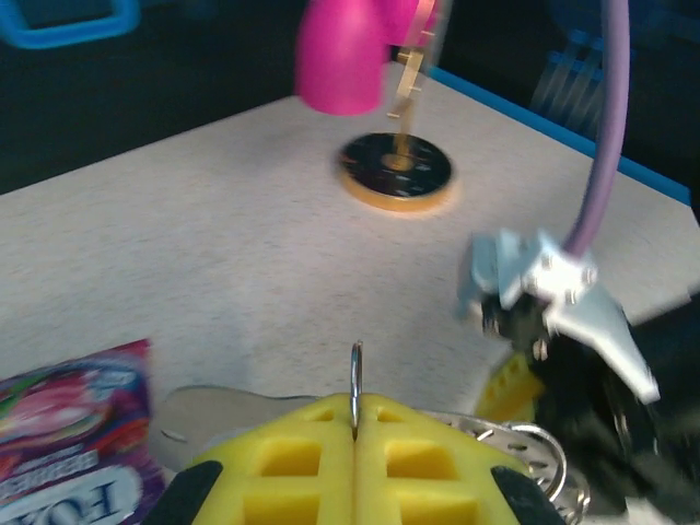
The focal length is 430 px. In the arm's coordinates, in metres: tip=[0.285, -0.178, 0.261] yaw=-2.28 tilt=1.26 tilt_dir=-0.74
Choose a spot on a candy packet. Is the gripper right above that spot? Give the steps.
Candy packet: at (77, 464)
Going straight down, the gripper lands: below the image
Error right in the image ≈ -0.164 m
Error up in the image ≈ 0.057 m
Image right, in the arm's axes = (cos(yaw), sin(yaw)) = (cos(-2.28), sin(-2.28)) = (-0.651, -0.759)
Image up, in the arm's axes = (-sin(yaw), cos(yaw)) = (0.759, -0.651)
Move = error right · image right + error up · image up = -0.164 · (-0.651, -0.759) + 0.057 · (0.759, -0.651) = (0.150, 0.087) m
Goal = tip + move = (0.285, -0.178) + (0.150, 0.087) = (0.435, -0.091) m
Length of the move = √(0.150² + 0.087²) = 0.173 m
Lined up (within 0.02 m)? 0.173 ≥ 0.02, so no
